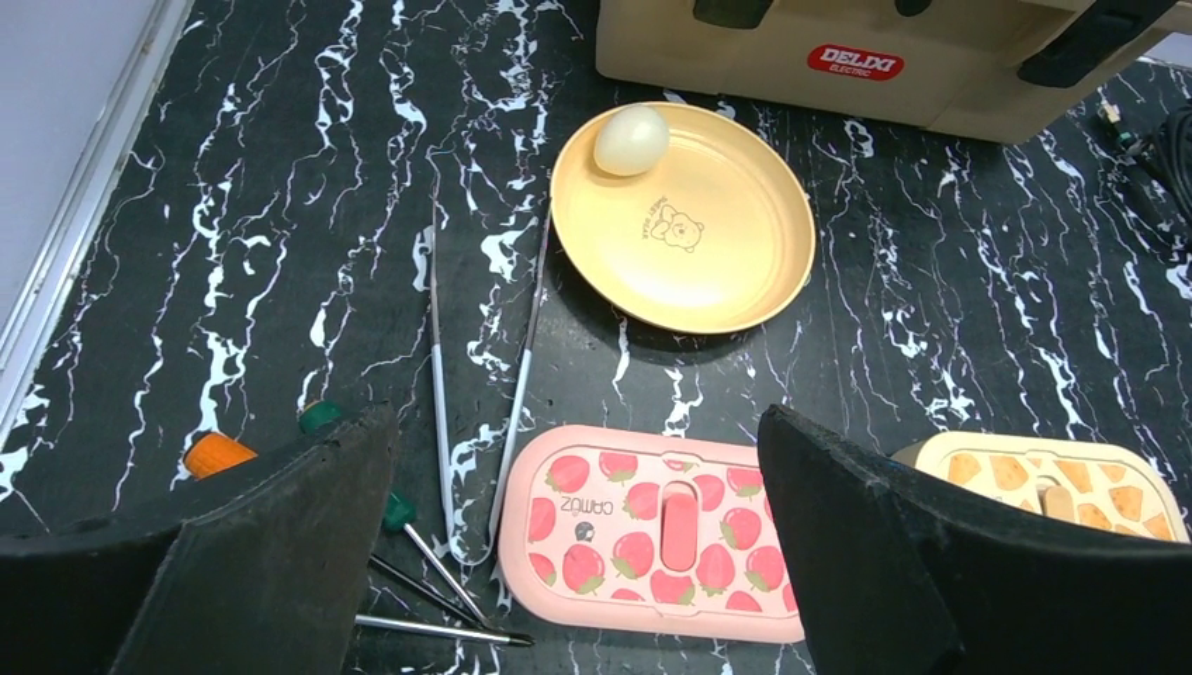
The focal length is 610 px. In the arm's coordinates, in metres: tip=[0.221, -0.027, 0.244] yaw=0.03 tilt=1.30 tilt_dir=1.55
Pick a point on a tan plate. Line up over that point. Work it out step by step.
Tan plate: pixel (689, 235)
Where the gripper would land: (513, 519)
Gap right in the image: about 0.125 m
Gap up in the image: about 0.216 m
Image right, in the arm's axes = (cos(yaw), sin(yaw)) = (cos(0.03), sin(0.03)) = (1.000, 0.030)
Image up, in the arm's axes = (-sin(yaw), cos(yaw)) = (-0.030, 1.000)
Move = gap right * image right + gap up * image up = 0.125 * (1.000, 0.030) + 0.216 * (-0.030, 1.000) = (0.119, 0.220) m
Goal = tip + move = (0.221, -0.027) + (0.119, 0.220) = (0.340, 0.193) m
Distance to move = sqrt(0.119^2 + 0.220^2) = 0.250 m
Lined up to begin with (within 0.02 m)? 0.250 >= 0.02, so no
